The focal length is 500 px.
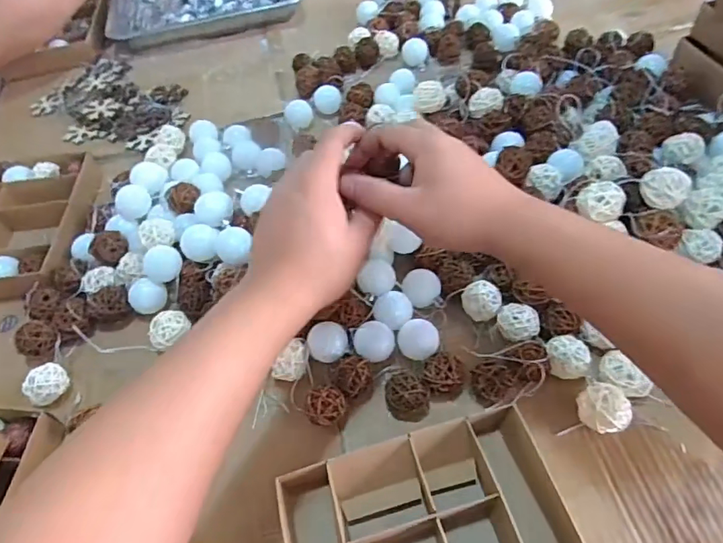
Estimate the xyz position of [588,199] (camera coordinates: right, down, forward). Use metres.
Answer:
(0.217, -0.068, 0.480)

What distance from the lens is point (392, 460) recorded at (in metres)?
0.403

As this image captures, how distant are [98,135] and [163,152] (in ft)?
0.445

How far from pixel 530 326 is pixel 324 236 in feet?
0.784

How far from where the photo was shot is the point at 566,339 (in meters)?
0.457

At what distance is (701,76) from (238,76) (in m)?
0.646

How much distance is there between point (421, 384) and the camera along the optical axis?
44.8 centimetres

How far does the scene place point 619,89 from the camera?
2.016 ft

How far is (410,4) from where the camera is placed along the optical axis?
2.726ft

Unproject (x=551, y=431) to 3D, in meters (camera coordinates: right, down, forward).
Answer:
(0.166, 0.140, 0.440)

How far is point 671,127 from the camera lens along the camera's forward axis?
57.8 cm

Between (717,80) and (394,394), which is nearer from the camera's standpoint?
(394,394)

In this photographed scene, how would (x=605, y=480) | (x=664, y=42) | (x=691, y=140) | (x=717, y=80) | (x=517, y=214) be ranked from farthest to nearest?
(x=664, y=42)
(x=717, y=80)
(x=691, y=140)
(x=605, y=480)
(x=517, y=214)

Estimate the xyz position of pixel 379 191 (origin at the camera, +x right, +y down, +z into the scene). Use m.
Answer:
(0.013, -0.057, 0.356)

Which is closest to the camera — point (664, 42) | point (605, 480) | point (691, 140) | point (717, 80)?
point (605, 480)

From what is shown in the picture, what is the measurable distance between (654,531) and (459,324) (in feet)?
0.746

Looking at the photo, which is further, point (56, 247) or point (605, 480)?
point (56, 247)

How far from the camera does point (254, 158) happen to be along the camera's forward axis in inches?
26.22

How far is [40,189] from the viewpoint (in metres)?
0.657

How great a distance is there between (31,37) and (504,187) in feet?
2.659

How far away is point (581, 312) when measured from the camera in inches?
12.86

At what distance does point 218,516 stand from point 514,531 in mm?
243

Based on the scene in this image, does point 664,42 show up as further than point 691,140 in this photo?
Yes
